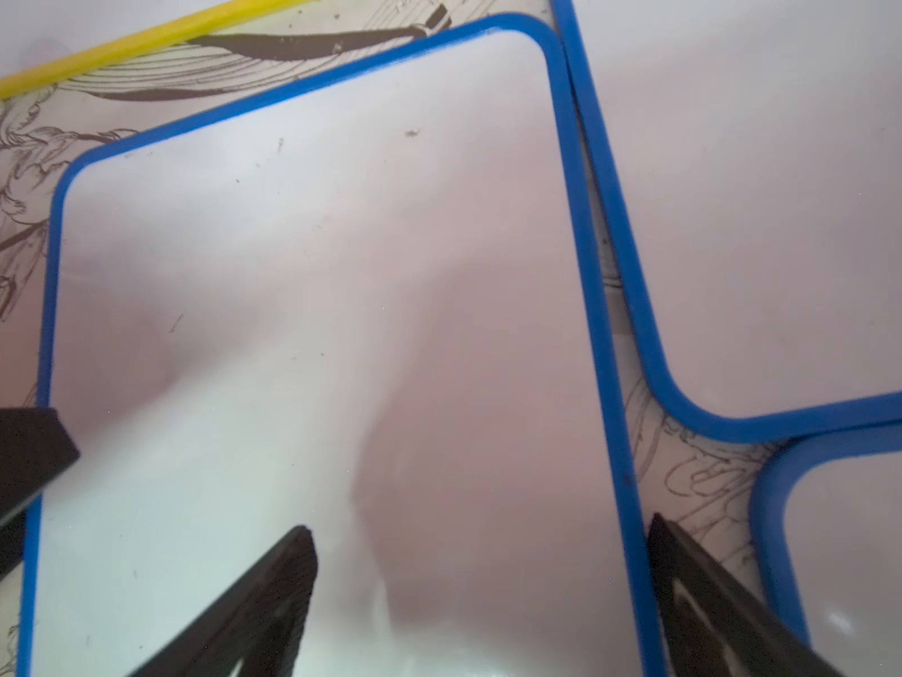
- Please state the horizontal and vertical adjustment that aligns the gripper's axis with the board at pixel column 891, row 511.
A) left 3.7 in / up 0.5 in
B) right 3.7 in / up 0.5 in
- B) right 3.7 in / up 0.5 in
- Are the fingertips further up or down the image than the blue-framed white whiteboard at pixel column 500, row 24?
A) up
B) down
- B) down
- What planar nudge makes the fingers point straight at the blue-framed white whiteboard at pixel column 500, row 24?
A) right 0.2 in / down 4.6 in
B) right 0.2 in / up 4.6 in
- B) right 0.2 in / up 4.6 in
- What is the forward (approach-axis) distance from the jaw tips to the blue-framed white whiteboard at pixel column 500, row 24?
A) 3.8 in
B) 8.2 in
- A) 3.8 in
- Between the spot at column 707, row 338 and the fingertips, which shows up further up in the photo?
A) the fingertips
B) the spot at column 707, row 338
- B) the spot at column 707, row 338
